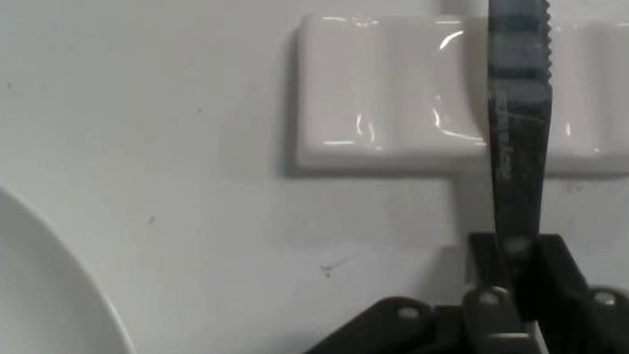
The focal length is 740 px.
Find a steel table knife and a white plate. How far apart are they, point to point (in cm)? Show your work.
Steel table knife: pixel (516, 69), depth ≈ 18.8 cm
White plate: pixel (49, 327), depth ≈ 18.8 cm
Gap across the image ≈ 13.4 cm
Depth gap = 18.8 - 18.8 = 0.0 cm
Total distance = √(gap across the image² + depth gap²) = √(13.4² + 0.0²) = 13.4 cm
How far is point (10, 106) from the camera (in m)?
0.206
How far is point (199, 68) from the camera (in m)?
0.213
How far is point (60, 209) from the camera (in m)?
0.203
